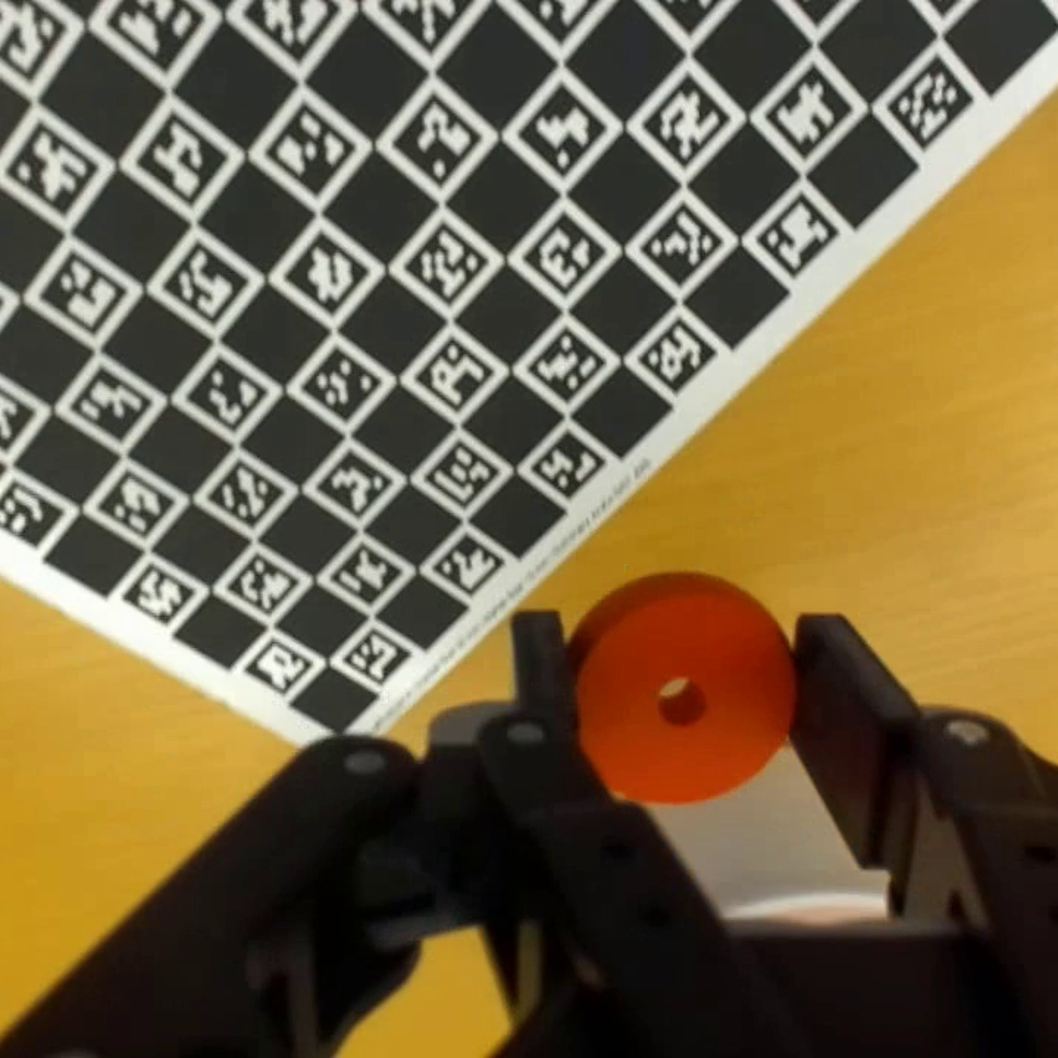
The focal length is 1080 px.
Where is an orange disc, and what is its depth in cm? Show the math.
Location: (686, 641)
Edge pixels: (670, 573), (700, 799)
Apparent span = √((700 - 670)² + (799 - 573)²) = 228 px
Real span ≈ 3.5 cm
Distance = focal length · real span / apparent span = 1080 · 3.5 / 228 = 16.6 cm
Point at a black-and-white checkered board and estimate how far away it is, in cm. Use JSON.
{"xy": [279, 325], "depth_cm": 25.8}
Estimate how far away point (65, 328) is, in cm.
25.4
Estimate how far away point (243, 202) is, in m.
0.243
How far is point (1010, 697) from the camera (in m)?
0.336
